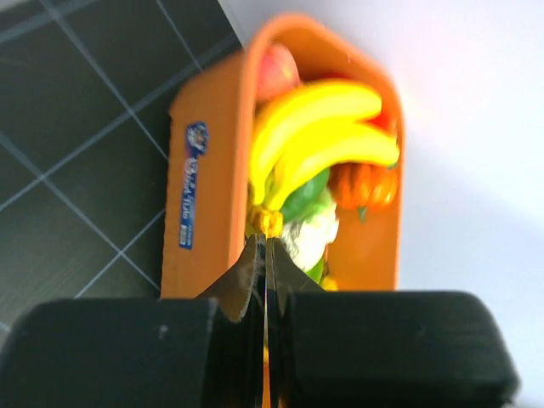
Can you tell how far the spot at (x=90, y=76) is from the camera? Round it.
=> The spot at (x=90, y=76) lies at roughly 33 cm from the camera.
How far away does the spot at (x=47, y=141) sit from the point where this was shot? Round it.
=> Looking through the camera, the spot at (x=47, y=141) is about 30 cm away.
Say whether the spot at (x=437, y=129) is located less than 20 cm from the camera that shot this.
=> No.
